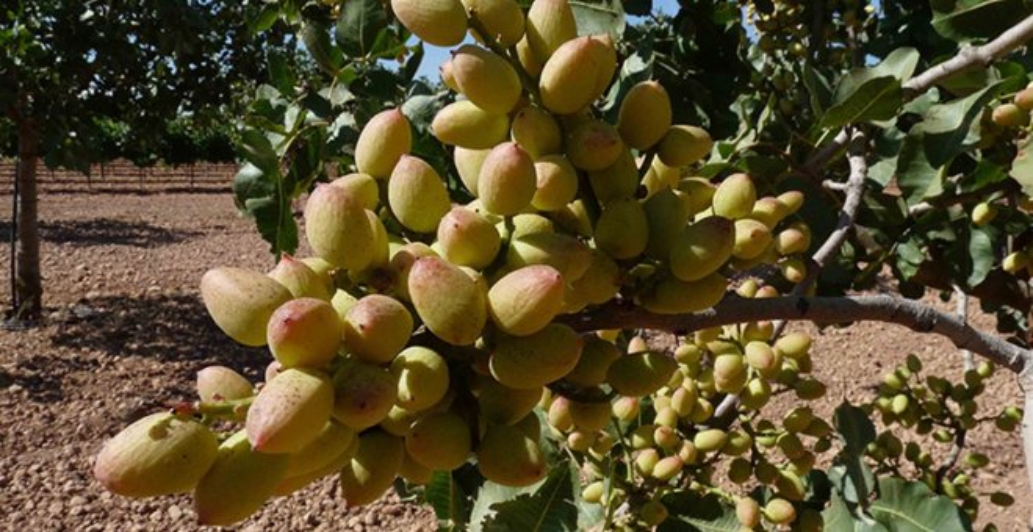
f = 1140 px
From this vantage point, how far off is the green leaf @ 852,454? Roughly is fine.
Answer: Maybe 69 cm.
